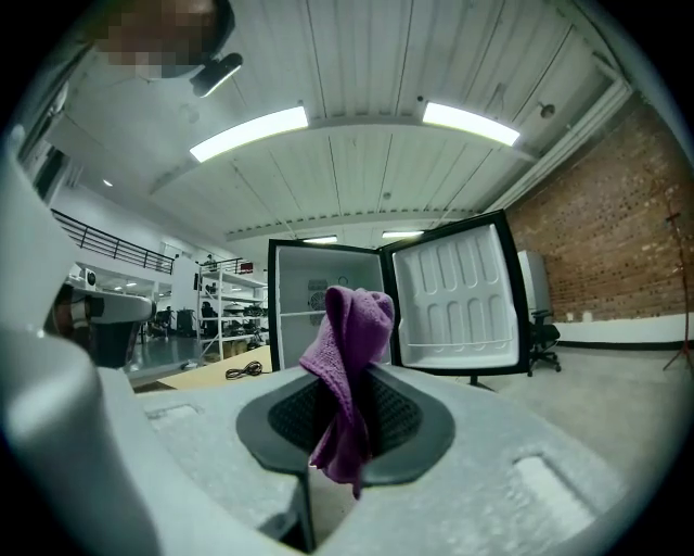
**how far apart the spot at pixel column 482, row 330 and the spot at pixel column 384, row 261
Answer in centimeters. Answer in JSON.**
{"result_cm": 38.8}

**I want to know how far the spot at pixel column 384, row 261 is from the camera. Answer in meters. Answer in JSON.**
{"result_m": 0.599}

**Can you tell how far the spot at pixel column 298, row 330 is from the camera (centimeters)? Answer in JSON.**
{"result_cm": 62.7}

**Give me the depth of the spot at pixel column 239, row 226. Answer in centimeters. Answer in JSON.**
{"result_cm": 293.2}

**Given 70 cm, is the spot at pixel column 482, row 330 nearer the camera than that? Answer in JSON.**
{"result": true}

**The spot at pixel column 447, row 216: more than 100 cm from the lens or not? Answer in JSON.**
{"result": true}

